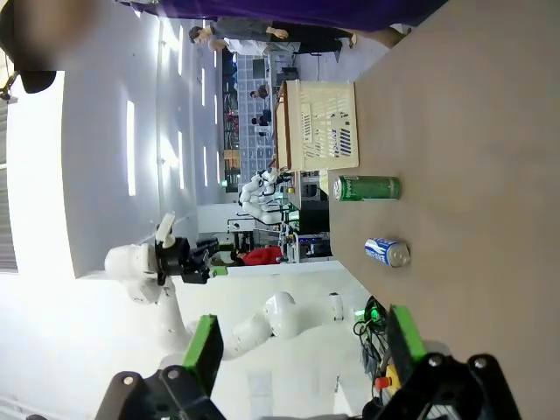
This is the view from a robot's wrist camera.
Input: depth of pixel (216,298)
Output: Pixel (216,298) sits 60.3 inches from the camera.
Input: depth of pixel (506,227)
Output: Pixel (506,227) sits 13.1 inches from the camera.
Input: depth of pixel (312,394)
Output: Pixel (312,394) sits 59.8 inches from the camera.
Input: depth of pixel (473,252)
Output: Pixel (473,252) sits 16.3 inches from the camera.
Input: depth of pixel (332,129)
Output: Pixel (332,129) sits 31.7 inches from the camera.
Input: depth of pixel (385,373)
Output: Pixel (385,373) sits 32.8 inches from the camera.
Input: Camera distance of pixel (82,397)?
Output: The distance from the camera to pixel (82,397) is 61.1 inches.
